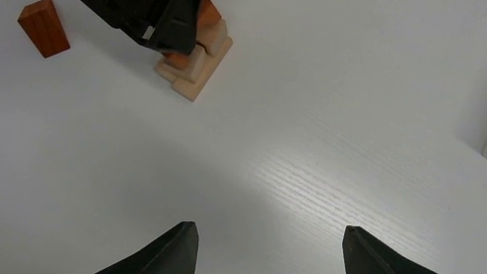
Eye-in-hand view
Tell me how wide the reddish-orange block seen at column 39, row 20 is. About 0.033 meters across.
How far into the scene is the tan block seen at column 210, row 37, counting from the camera? Depth: 0.361 meters.
Give me the range from the camera to the reddish-orange block seen at column 39, row 20. The reddish-orange block seen at column 39, row 20 sits about 0.377 meters away.
